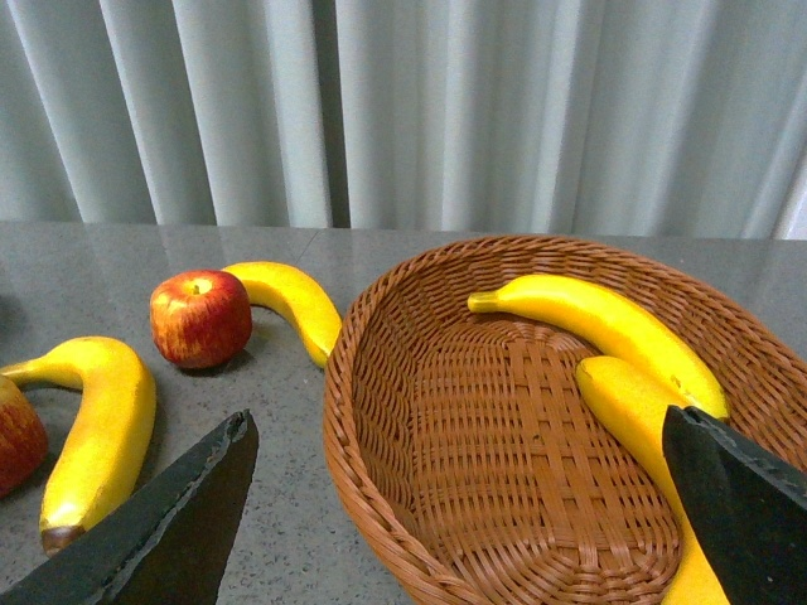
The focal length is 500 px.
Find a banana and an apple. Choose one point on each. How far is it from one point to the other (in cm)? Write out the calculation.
Banana: at (279, 286), depth ≈ 42.1 cm
Apple: at (199, 308), depth ≈ 35.1 cm
Offset in the image plane ≈ 4.2 cm
Depth offset = 42.1 - 35.1 = 7.0 cm
Total distance = √(offset in the image plane² + depth offset²) = √(4.2² + 7.0²) = 8.2 cm
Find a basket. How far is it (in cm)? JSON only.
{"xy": [481, 478], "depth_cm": 27.5}
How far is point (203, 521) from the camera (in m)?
0.08
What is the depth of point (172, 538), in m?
0.07
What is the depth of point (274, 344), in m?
0.41
